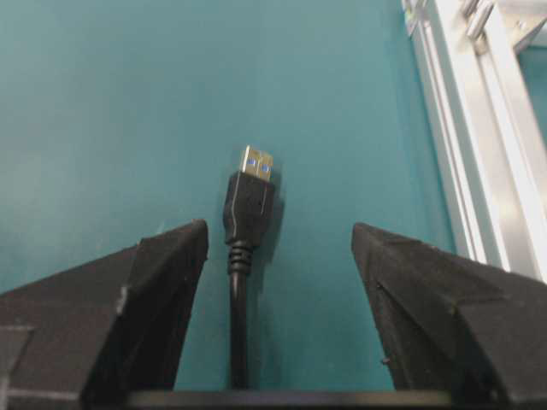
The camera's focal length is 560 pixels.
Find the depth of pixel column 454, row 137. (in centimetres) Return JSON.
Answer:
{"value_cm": 22.1}
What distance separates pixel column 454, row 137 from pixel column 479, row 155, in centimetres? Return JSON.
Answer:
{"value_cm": 2.0}
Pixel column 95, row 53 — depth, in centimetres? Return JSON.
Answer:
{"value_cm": 24.1}
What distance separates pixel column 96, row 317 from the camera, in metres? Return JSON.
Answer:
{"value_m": 0.076}
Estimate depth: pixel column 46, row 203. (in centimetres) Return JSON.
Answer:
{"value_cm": 19.9}
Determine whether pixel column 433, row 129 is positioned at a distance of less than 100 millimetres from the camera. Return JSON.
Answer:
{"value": false}
